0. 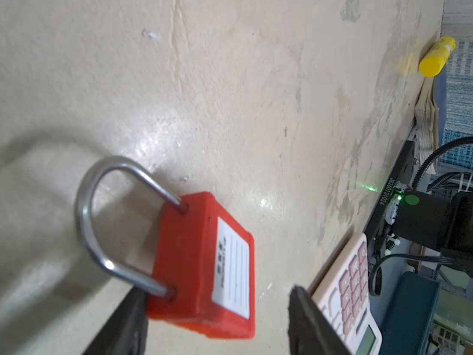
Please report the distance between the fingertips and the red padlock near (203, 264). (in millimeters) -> 14 millimetres.
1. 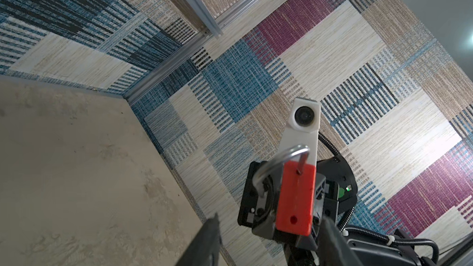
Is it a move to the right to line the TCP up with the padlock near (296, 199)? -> Yes.
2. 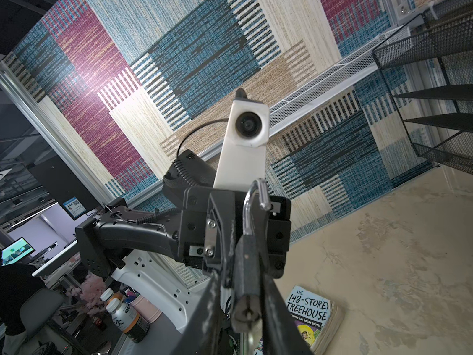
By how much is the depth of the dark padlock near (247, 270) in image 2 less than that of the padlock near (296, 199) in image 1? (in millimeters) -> 57 millimetres.
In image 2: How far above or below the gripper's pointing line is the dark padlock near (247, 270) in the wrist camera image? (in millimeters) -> Up by 14 millimetres.
